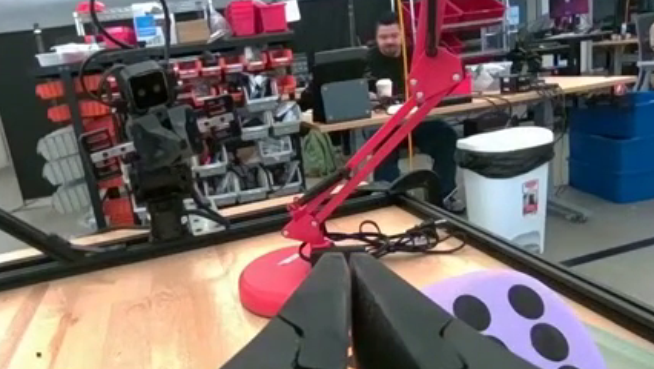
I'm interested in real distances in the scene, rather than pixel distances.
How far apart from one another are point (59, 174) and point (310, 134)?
130.1cm

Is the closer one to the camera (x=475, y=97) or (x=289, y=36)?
(x=289, y=36)

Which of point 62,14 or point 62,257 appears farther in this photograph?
point 62,14

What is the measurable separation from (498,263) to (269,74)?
180.2cm

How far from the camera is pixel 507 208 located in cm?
221.6

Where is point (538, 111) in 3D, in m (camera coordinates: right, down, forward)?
(1.181, -0.410, 2.879)

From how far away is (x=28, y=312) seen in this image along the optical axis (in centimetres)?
57.7

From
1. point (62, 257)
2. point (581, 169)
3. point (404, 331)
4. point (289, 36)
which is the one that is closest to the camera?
point (404, 331)

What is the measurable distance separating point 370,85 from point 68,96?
1.490 meters

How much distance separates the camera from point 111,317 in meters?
0.547

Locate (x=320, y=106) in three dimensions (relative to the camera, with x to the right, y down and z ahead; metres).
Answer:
(-0.036, -0.351, 2.271)

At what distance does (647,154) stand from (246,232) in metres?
2.747

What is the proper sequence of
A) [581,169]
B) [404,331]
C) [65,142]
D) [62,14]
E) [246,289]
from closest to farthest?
[404,331]
[246,289]
[65,142]
[581,169]
[62,14]

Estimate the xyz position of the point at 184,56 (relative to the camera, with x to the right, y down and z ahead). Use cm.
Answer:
(-62.3, -55.9, 214.7)

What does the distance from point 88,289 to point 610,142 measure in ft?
9.492

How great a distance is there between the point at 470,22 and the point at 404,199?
3863mm

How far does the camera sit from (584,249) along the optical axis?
2.348m

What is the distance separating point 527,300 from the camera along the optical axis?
0.340 metres

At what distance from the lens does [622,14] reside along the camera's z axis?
5032 millimetres

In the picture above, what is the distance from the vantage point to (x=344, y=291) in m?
0.084

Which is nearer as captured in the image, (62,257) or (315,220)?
(315,220)

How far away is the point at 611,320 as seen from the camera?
441 mm

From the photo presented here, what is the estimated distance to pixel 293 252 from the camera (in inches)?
23.31
